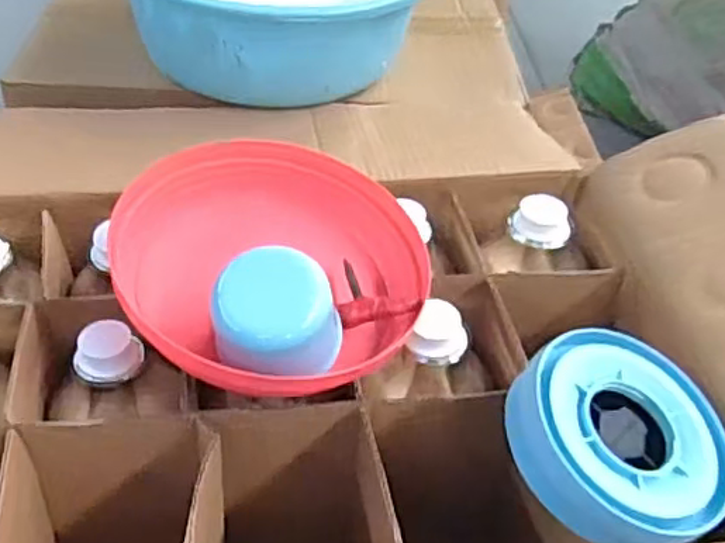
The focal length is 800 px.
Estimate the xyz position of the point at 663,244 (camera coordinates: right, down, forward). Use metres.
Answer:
(0.227, -0.022, 0.635)

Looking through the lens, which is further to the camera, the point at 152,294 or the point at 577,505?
the point at 152,294

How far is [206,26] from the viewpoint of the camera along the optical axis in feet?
2.448

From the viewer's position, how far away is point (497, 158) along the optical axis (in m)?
0.743

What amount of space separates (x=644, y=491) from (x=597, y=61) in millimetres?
1450

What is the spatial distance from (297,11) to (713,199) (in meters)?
0.393

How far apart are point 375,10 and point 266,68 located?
0.386 feet

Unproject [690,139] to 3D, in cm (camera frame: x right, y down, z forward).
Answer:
(27.2, -11.1, 69.9)

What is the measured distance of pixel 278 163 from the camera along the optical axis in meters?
0.604

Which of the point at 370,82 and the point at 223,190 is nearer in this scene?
the point at 223,190

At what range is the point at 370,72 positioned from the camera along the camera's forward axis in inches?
32.76

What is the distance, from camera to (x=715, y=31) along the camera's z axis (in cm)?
141.6

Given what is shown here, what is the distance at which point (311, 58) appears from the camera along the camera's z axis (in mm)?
774

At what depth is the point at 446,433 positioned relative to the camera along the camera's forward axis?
1.864 feet

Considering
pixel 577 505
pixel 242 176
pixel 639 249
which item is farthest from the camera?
pixel 639 249

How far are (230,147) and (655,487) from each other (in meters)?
0.363

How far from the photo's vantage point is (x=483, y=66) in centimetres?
93.5

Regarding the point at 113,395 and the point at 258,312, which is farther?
the point at 113,395

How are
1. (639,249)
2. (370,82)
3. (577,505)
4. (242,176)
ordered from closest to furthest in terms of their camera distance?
(577,505) → (242,176) → (639,249) → (370,82)

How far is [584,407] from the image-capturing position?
19.64 inches

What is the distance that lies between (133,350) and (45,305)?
3.70 inches

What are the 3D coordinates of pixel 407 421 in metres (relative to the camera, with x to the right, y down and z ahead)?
(0.029, 0.104, 0.562)

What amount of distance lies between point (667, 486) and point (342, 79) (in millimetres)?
495
